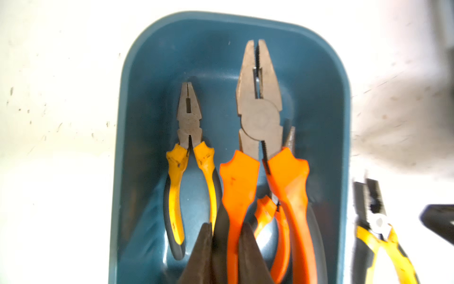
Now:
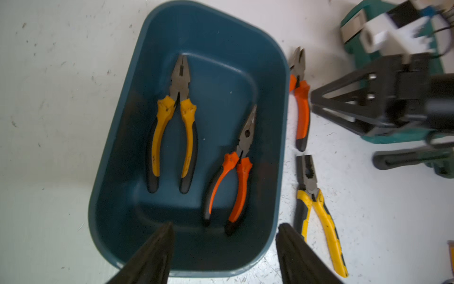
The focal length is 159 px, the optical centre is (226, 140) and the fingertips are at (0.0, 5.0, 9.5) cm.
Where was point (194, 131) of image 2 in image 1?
[216, 182]
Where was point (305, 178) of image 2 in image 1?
[369, 213]
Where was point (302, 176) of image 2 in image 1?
[364, 210]
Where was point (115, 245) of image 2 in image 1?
out of view
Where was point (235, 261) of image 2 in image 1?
out of view
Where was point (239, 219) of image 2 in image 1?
[284, 280]
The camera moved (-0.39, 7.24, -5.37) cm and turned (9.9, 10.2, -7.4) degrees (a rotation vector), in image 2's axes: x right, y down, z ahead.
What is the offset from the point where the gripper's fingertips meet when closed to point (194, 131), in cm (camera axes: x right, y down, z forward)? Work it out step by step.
Match in image 1: (216, 182)
Lens distortion: small
With the camera's turn undone = (216, 182) rotated by (-9.9, -10.2, 7.4) degrees = (178, 211)
Shift in y = 211 - 131 = 80 px
Pixels from centre = 211 - 140 = 71 px
Depth = (focal length * move down - pixels from centre * move ahead) / shift = (159 * 7.24 - 71 * (-5.37)) / 80 = (1151.16 - (-381.27)) / 80 = 1532.43 / 80 = 19.2 cm
Right of the camera = (x - centre x) * depth / focal length = (194 - 226) * 19.2 / 159 = -3.9 cm
Down from the camera = (y - centre y) * depth / focal length = (131 - 140) * 19.2 / 159 = -1.1 cm
Offset = (right, down, depth) - fingertips = (-3.9, -1.1, 19.2) - (0.0, 5.0, 9.5) = (-3.9, -6.1, 9.7) cm
Would the fingertips close on that exact spot? no
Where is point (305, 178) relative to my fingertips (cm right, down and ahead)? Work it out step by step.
Match in image 1: (369, 213)
Lens distortion: small
With the camera's turn undone = (369, 213) rotated by (-9.9, -10.2, 7.4) degrees = (324, 253)
Shift in y = 253 - 178 = 75 px
Pixels from centre = 253 - 140 = 113 px
Depth = (focal length * move down - pixels from centre * move ahead) / shift = (159 * 7.24 - 113 * (-5.37)) / 75 = (1151.16 - (-606.81)) / 75 = 1757.97 / 75 = 23.4 cm
Right of the camera ~ 11.7 cm
Down from the camera ~ 5.3 cm
Offset = (right, down, depth) - fingertips = (11.7, 5.3, 23.4) - (0.0, 5.0, 9.5) = (11.7, 0.3, 13.9) cm
Would the fingertips close on that exact spot? no
